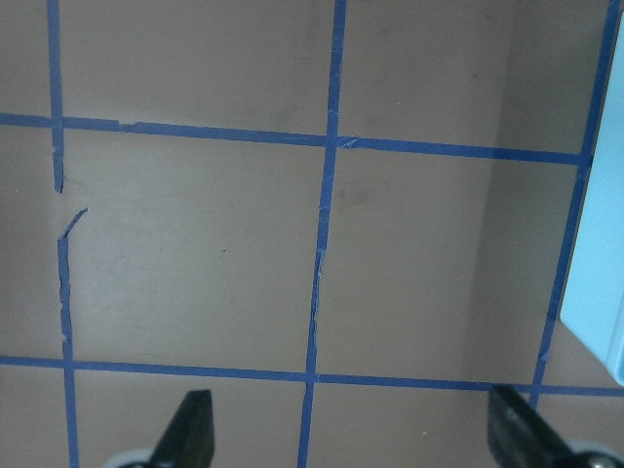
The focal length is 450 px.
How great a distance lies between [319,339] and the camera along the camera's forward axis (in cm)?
46.0

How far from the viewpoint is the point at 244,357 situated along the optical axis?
46.3cm

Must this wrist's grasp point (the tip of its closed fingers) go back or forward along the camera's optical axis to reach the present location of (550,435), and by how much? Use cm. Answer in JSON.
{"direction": "back", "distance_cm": 4.7}

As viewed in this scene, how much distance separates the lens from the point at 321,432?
1.592 feet

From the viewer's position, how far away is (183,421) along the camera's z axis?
0.124 metres

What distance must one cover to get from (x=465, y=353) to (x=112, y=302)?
35.9 centimetres

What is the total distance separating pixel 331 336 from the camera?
460 mm

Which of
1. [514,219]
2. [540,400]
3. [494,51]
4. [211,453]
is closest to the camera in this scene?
[211,453]

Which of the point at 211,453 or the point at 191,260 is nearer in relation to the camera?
the point at 211,453

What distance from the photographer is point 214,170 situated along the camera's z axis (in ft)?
1.373

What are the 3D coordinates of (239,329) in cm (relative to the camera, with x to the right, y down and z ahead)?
(-7.5, 9.5, 45.6)

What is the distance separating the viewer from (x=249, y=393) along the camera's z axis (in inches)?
18.60

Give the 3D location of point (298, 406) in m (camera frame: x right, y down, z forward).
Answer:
(-0.016, 0.181, 0.477)

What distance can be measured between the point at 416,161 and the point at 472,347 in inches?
7.92

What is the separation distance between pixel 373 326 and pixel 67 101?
0.354 metres

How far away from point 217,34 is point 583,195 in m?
0.368

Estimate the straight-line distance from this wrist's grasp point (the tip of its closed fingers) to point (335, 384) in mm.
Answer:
328

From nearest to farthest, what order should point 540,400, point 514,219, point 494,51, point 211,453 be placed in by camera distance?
point 211,453 < point 494,51 < point 514,219 < point 540,400

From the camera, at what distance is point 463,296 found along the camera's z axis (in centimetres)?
45.3

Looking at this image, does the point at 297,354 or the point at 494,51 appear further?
the point at 297,354

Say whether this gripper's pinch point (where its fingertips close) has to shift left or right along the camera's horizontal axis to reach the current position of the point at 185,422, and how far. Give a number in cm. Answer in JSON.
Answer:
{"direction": "left", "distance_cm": 4.7}

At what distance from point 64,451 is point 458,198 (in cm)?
48.8

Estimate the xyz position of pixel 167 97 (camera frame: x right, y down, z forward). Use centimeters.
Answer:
(-13.0, -12.2, 40.2)

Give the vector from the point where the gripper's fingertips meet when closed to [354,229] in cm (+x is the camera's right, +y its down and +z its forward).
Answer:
(2.7, -6.2, 27.4)

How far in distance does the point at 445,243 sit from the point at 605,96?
0.641 feet

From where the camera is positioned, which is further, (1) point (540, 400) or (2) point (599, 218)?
(1) point (540, 400)

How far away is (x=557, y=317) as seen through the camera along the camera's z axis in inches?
18.12
